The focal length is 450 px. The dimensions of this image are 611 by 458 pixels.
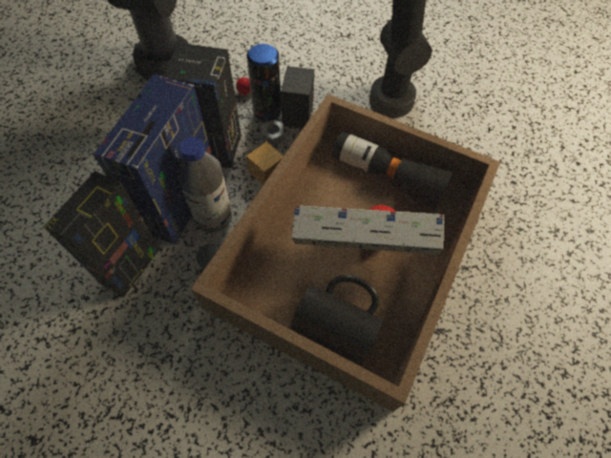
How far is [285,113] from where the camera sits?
0.794m

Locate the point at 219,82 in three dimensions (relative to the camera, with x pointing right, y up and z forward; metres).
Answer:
(-0.121, 0.206, 0.634)

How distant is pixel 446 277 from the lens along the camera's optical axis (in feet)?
1.980

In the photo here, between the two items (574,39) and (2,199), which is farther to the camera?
(574,39)

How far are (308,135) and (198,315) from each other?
32.5cm

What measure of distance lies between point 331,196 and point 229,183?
173mm

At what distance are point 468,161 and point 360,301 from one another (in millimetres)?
282

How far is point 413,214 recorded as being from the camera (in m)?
0.608

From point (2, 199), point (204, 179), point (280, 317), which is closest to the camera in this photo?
point (204, 179)

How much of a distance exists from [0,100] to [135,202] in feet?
1.485

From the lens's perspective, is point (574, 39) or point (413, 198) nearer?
point (413, 198)

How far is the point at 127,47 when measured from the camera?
0.921 m

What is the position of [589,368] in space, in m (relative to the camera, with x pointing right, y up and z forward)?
(0.391, -0.193, 0.622)

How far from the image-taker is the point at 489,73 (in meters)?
0.902

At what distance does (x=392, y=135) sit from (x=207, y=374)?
46.8cm

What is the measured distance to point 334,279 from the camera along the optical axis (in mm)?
607

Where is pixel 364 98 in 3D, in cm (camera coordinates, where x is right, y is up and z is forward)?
(11.2, 24.9, 86.3)

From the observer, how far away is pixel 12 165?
772mm

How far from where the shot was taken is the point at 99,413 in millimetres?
583

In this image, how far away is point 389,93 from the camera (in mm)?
808

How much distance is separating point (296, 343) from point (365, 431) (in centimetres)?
14.9

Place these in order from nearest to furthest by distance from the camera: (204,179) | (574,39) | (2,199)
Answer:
(204,179), (2,199), (574,39)

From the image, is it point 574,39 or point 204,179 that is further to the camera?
point 574,39
